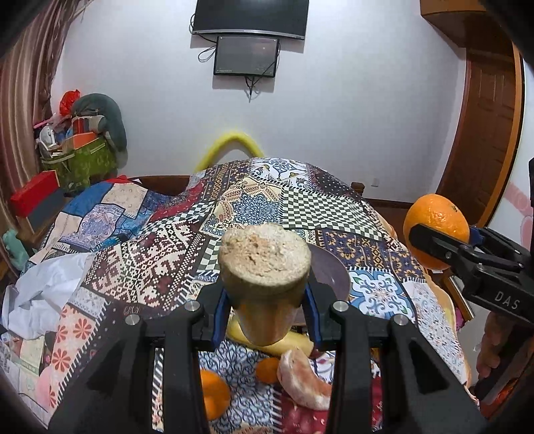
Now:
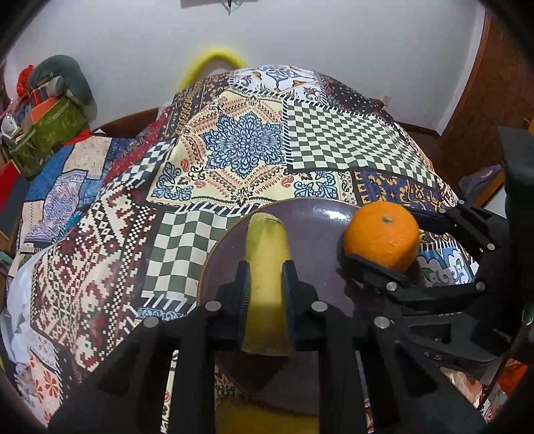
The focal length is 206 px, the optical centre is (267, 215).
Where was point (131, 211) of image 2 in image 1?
[191, 234]
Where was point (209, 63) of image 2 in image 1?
[228, 144]
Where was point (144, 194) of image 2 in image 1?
[197, 228]
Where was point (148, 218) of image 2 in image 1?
[201, 239]
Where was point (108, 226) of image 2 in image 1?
[177, 238]
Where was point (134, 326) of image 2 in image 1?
[191, 282]
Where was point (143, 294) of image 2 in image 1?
[197, 271]
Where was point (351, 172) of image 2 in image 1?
[316, 230]
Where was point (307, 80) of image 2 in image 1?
[299, 172]
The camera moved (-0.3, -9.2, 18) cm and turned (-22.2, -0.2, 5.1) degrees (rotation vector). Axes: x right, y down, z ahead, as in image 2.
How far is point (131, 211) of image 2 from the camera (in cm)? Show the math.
Match in image 1: (191, 234)
Lens distortion: too large to triangulate
Depth: about 18.7 cm
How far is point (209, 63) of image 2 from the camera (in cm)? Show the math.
Match in image 1: (228, 144)
Lens distortion: too large to triangulate
Depth: about 92.3 cm
